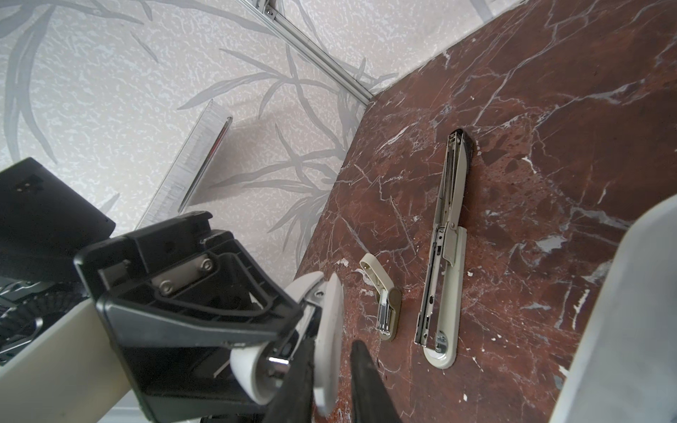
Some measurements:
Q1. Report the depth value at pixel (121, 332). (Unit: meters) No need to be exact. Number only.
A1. 0.10

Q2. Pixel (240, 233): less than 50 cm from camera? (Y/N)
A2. N

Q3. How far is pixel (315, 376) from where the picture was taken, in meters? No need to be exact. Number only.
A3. 0.08

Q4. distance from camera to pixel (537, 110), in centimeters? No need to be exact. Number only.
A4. 30

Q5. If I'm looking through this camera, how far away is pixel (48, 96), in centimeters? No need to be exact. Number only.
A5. 49

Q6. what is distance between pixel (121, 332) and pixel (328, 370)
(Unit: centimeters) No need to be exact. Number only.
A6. 9

